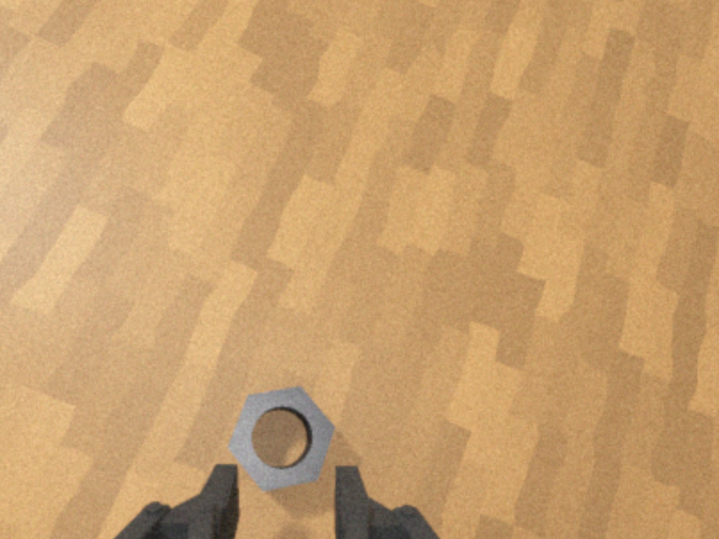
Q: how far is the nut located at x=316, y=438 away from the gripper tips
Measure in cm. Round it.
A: 3 cm
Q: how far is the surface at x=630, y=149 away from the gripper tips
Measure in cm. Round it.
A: 27 cm
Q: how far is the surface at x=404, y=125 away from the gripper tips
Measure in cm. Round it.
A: 20 cm
